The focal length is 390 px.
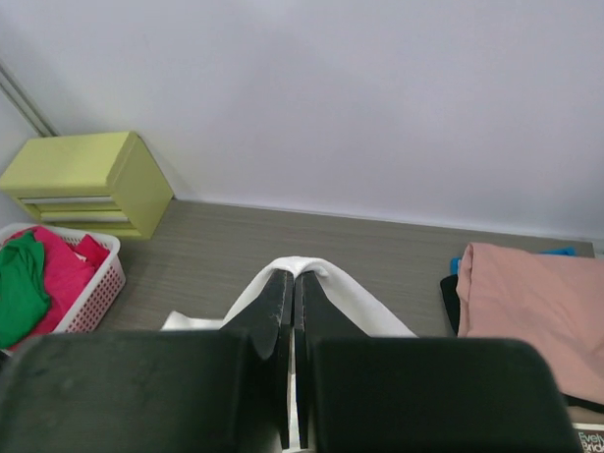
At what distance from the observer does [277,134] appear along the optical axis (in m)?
0.716

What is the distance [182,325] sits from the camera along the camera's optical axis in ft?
2.300

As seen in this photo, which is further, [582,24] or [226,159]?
[226,159]

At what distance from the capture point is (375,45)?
0.542 metres

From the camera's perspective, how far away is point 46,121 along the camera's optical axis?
889mm

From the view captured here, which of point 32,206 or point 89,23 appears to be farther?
point 32,206

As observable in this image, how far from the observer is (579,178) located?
600 mm

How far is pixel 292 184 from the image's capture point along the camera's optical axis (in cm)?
80.4

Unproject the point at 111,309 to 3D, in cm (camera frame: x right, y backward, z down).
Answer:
(-38.2, -76.7, 16.5)

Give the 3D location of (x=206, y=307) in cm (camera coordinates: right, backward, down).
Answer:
(-18.0, -72.7, 15.2)

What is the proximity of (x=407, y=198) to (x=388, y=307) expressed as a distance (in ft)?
0.705

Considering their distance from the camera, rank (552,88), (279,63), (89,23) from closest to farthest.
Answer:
(552,88) → (279,63) → (89,23)

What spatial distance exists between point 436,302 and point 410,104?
325 mm

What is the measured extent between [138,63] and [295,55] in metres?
0.302

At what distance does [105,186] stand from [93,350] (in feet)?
2.637

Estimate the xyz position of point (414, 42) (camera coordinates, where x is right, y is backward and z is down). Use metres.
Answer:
(0.155, -0.523, -0.252)

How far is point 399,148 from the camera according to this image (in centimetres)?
66.0

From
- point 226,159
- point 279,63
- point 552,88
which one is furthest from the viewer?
point 226,159

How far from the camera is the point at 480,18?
0.478 metres

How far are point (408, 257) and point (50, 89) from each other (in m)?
0.814

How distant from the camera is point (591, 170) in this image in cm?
58.4

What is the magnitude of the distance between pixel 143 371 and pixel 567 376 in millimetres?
592
